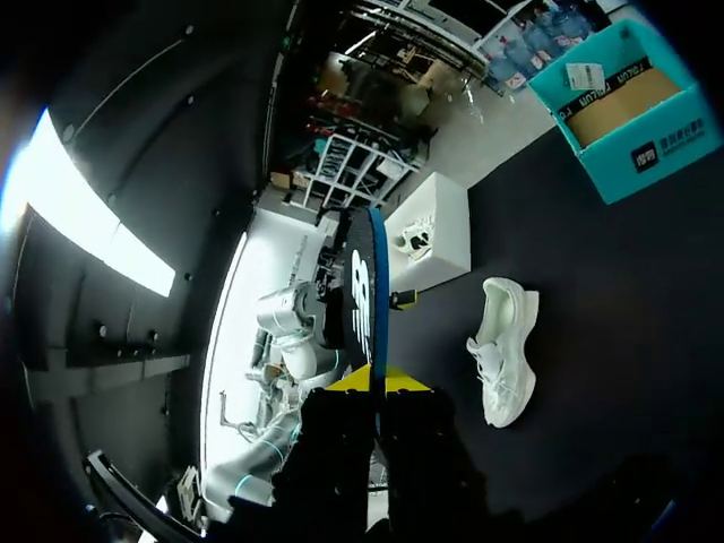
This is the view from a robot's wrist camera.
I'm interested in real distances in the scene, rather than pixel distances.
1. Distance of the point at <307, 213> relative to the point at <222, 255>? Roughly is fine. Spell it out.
Two hundred seven centimetres.
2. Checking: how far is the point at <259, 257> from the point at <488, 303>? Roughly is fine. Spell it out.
Four hundred eighty-seven centimetres.
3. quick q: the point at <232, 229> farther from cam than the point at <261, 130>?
Yep.
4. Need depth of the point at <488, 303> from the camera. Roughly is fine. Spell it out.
Forty-three centimetres.
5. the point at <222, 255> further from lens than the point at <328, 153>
Yep.
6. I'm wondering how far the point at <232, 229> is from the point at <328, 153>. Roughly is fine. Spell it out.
Two hundred sixty-nine centimetres.
